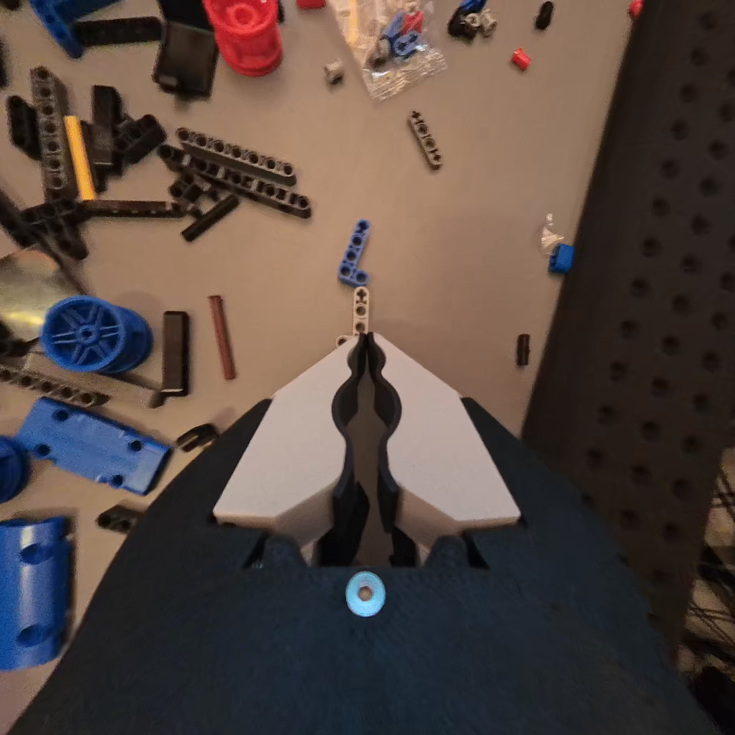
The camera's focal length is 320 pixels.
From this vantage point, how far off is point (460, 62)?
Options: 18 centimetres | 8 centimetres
18 centimetres
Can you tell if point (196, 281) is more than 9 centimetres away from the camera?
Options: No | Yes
Yes
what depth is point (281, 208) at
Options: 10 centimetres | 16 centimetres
16 centimetres
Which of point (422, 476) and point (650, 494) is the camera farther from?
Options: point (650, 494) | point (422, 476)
point (650, 494)
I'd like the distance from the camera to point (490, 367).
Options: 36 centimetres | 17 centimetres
17 centimetres
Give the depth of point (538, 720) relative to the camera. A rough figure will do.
4 centimetres.
